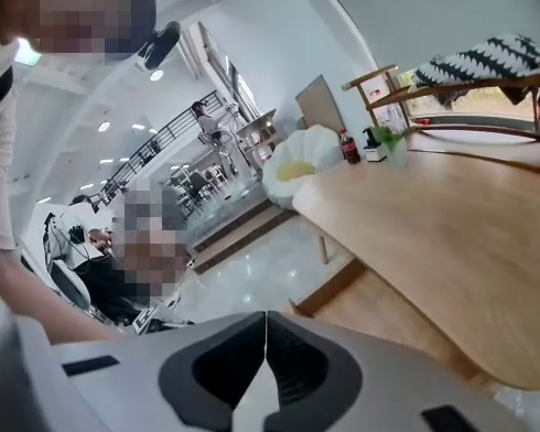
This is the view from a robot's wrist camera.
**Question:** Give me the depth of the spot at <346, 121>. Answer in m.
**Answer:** 1.21 meters

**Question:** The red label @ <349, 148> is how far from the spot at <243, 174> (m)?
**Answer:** 2.16 meters

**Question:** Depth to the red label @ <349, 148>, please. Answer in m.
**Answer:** 0.66 meters

